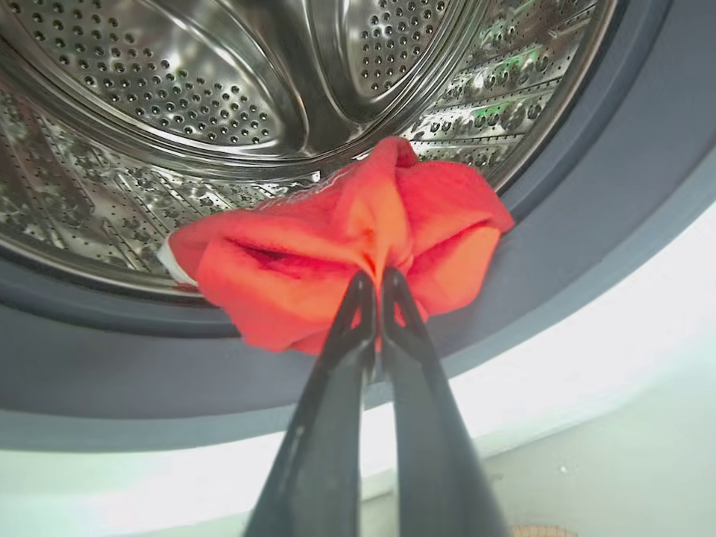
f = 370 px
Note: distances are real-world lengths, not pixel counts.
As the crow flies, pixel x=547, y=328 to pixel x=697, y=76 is 135 mm.
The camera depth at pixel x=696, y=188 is 144 mm.
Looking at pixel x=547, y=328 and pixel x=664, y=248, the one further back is pixel x=547, y=328.
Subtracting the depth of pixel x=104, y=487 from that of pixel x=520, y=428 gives 55 mm.
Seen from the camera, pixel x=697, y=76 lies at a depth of 140 mm.
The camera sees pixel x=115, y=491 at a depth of 214 mm.
